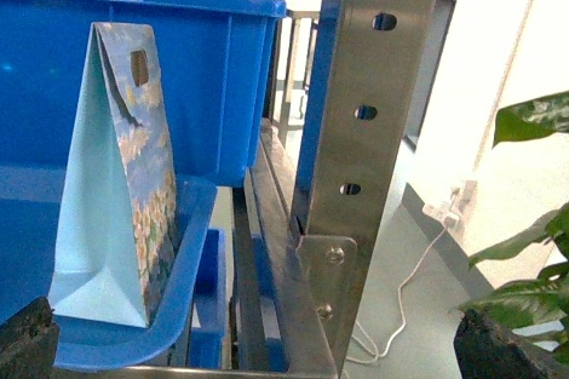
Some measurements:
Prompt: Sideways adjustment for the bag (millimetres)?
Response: left by 58 millimeters

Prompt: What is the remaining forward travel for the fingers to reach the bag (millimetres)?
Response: 137 millimeters

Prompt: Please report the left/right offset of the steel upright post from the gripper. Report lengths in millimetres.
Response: right by 72 millimeters

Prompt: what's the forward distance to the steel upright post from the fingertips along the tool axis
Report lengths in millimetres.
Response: 191 millimeters

